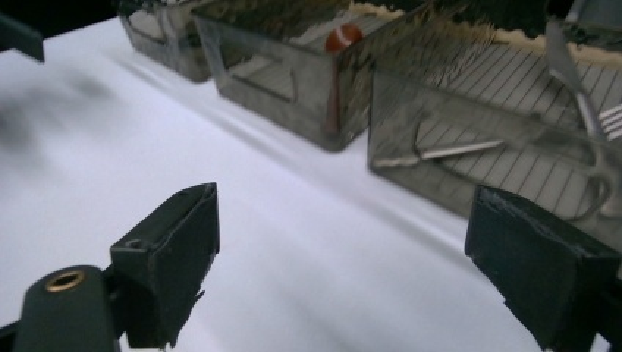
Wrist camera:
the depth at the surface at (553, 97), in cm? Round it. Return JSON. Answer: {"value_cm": 26}
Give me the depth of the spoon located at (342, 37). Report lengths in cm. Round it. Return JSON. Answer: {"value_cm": 33}
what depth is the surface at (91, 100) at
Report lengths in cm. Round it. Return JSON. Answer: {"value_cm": 32}
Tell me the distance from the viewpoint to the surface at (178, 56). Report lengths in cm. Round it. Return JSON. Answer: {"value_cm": 32}
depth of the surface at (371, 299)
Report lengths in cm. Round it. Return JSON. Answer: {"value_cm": 16}
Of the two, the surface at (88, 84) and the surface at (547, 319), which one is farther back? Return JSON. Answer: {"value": "surface at (88, 84)"}
